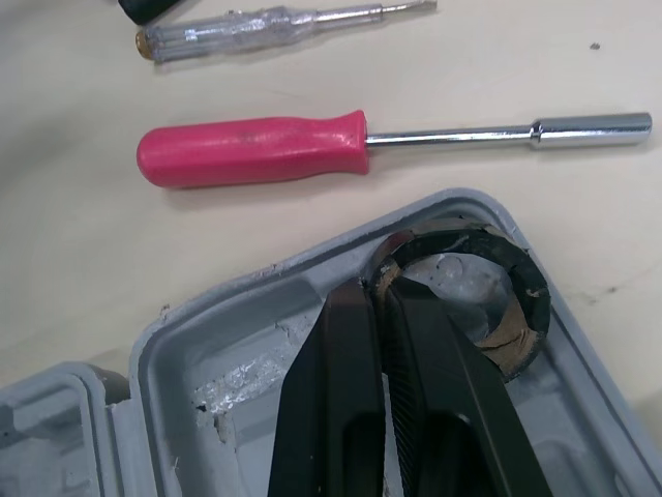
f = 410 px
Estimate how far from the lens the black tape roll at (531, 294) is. About 9.6 centimetres from the camera.
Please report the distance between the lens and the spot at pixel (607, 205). Its depth is about 13.4 centimetres.
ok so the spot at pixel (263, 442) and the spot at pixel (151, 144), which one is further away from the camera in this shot The spot at pixel (151, 144) is the more distant one.
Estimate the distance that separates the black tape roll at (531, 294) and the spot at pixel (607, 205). About 6.4 centimetres, straight-line.
